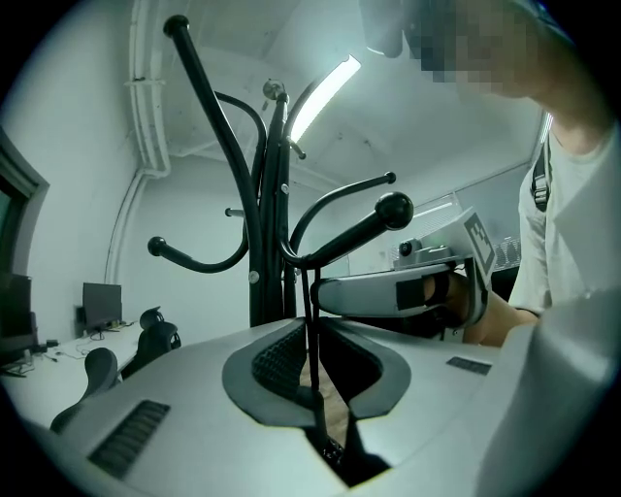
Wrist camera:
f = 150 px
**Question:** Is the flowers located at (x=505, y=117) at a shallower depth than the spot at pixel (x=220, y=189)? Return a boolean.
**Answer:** I don't see any flowers in this image.

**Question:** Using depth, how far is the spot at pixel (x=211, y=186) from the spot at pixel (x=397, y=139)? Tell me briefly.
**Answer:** Straight line: 3.39 m.

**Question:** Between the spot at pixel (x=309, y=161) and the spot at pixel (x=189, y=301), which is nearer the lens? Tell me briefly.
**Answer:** The nearer one is the spot at pixel (x=189, y=301).

